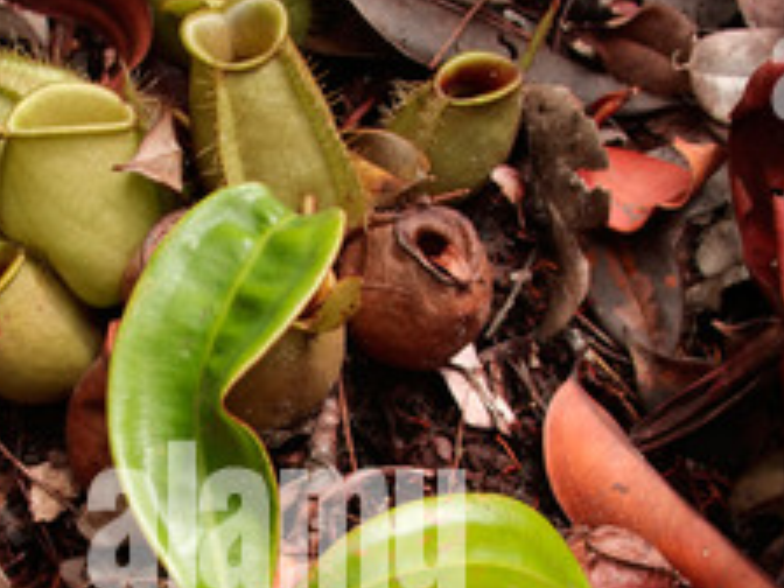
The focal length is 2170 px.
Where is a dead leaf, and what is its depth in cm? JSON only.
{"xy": [565, 190], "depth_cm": 48.2}
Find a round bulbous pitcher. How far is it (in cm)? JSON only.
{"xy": [264, 110], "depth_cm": 44.0}
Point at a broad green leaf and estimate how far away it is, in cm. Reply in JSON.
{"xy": [190, 418], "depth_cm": 42.3}
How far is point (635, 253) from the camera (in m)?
0.491
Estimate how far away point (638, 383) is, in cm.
48.2
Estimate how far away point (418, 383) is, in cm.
47.6
